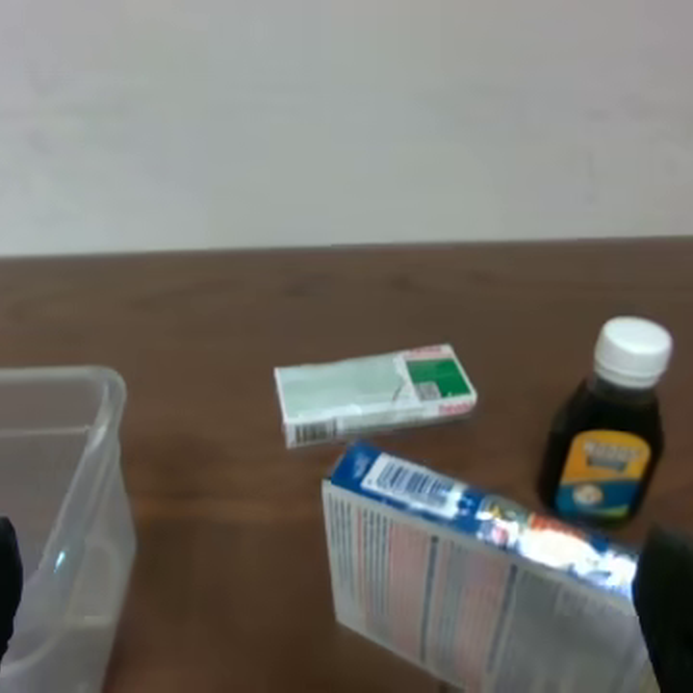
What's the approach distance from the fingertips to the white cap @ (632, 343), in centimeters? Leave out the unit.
17.8
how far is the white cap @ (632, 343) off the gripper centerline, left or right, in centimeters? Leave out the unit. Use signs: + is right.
+13.4
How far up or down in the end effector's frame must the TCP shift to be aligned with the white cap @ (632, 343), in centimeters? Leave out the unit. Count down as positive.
+4.2
